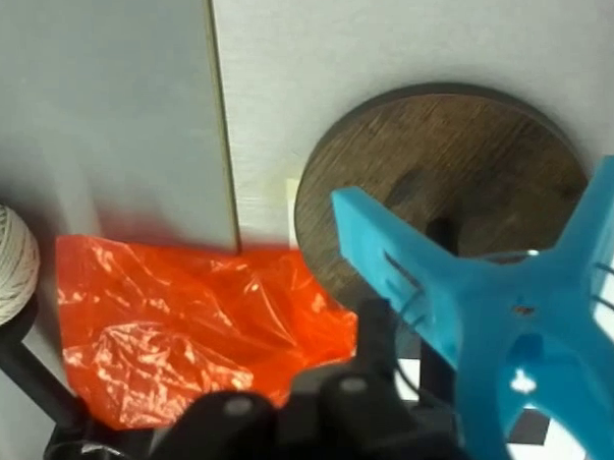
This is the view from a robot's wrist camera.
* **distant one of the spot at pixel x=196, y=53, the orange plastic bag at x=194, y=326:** orange plastic bag at x=194, y=326
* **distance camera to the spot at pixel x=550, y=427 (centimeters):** 53.4
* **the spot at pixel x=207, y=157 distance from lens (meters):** 0.438
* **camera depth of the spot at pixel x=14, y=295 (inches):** 18.1
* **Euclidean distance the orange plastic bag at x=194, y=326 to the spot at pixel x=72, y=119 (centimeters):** 14.8
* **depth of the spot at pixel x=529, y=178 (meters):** 0.402
